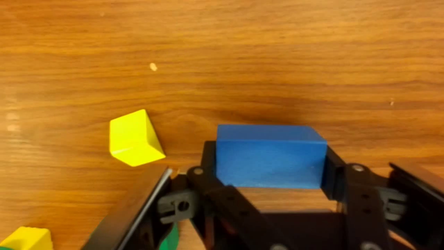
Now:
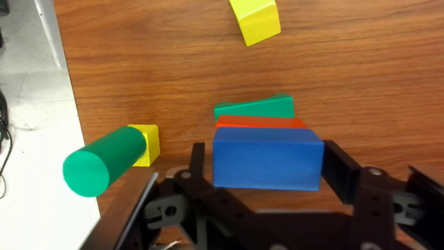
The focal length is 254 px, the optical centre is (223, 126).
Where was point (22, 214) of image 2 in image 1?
out of view
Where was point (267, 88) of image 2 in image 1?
hidden
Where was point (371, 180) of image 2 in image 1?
on the gripper
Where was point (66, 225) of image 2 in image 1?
hidden
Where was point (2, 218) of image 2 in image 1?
out of view
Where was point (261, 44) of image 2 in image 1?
[147, 165]
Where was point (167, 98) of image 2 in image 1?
[56, 206]
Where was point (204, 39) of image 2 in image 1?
[89, 156]
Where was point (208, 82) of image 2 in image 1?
[97, 195]
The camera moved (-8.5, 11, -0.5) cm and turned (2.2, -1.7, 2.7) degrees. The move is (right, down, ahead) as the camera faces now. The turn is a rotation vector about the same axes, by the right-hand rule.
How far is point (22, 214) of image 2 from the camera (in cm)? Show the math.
In image 1: out of view, so can't triangulate
Estimated depth ≈ 113.1 cm
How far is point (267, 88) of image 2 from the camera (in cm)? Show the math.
In image 1: hidden, so can't triangulate
Estimated depth ≈ 22.0 cm
